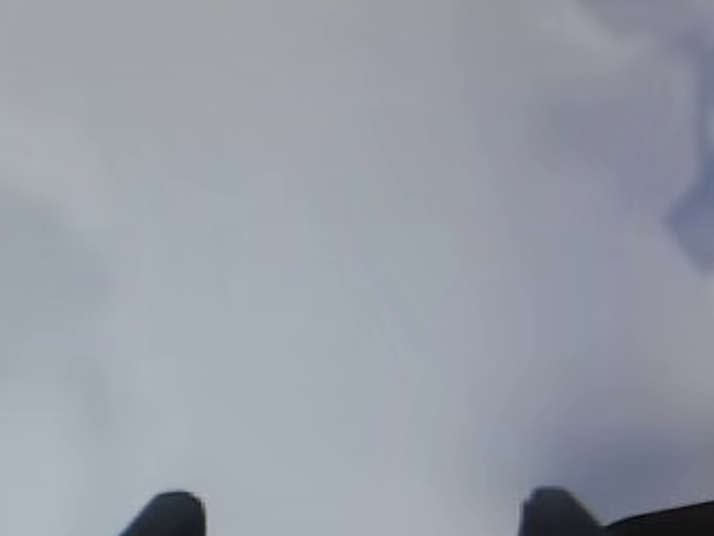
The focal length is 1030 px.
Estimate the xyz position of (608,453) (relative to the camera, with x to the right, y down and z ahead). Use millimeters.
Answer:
(92, 68, 377)

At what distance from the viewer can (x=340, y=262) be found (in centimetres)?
37.1

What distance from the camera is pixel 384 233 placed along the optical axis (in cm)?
37.4

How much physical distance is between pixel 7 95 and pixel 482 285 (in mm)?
182

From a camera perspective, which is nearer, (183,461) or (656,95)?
(183,461)

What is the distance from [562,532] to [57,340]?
0.282m

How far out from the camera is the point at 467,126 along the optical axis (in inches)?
15.02

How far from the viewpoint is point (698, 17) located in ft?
1.298

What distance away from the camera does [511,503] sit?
1.218ft

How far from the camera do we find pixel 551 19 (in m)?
0.389

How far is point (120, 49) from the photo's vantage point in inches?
14.55

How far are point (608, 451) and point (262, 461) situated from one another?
126 mm

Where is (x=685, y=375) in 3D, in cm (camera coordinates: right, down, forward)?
(12.1, 4.0, 38.3)

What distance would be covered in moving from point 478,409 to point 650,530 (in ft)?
0.355

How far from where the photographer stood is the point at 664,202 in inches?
15.26

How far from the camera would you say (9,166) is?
361mm

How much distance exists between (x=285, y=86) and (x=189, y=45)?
0.123ft

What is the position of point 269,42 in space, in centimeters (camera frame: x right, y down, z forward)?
(-3.2, -8.2, 37.6)

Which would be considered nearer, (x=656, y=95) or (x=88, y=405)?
(x=88, y=405)

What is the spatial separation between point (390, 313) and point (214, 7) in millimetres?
128
